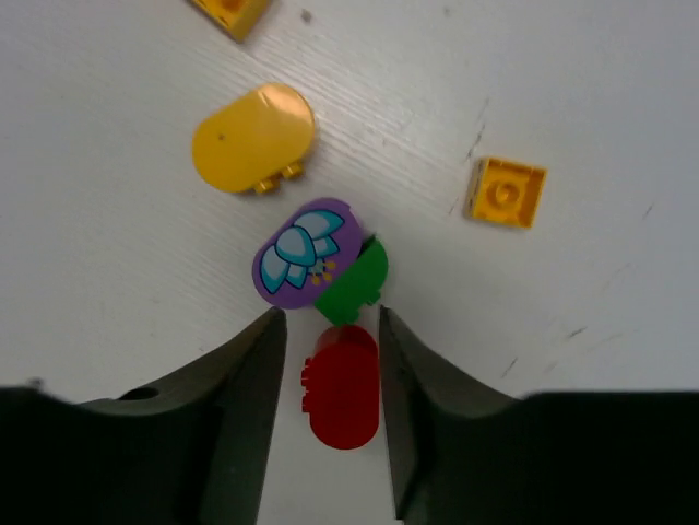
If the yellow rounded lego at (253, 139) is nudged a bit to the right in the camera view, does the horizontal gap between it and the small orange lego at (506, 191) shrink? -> yes
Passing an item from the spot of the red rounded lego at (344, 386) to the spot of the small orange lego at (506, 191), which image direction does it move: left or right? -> right
